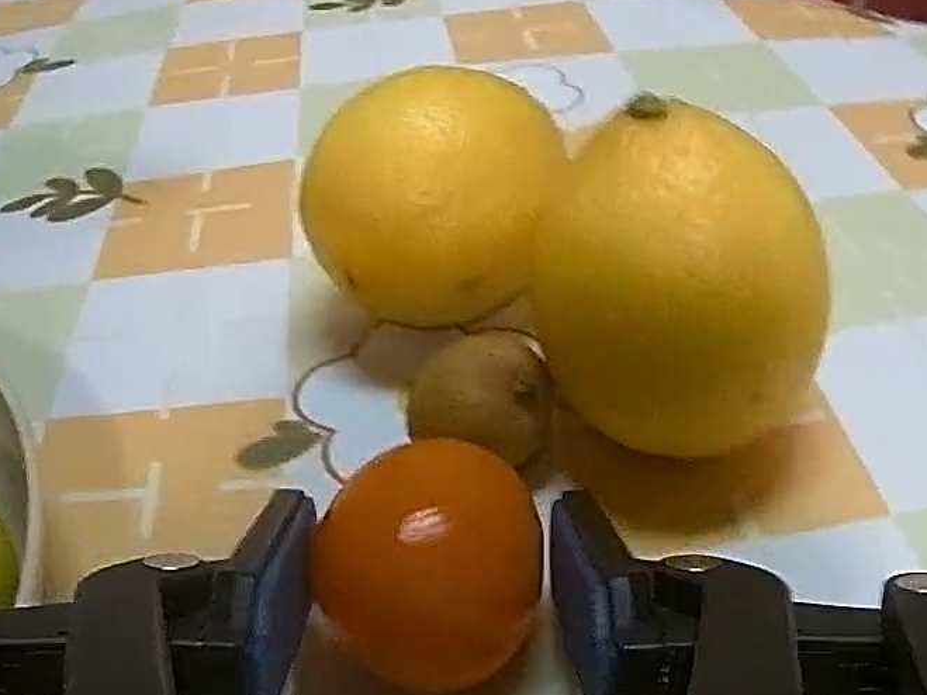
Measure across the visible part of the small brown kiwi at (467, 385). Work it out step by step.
True size ≈ 2.6 cm
Edges: (416, 370), (554, 412)
Size in the image = √((554 − 416)² + (412 − 370)²) = 144 px
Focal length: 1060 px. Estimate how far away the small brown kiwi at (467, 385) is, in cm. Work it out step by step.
Depth = focal length × true size ÷ size in the image = 1060 × 2.6 ÷ 144 = 19.1 cm
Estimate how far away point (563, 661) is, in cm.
15.8
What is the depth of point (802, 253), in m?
0.169
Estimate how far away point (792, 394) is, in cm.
17.5
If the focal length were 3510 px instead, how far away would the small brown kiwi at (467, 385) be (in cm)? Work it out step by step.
Depth = focal length × true size ÷ size in the image = 3510 × 2.6 ÷ 144 = 63.4 cm
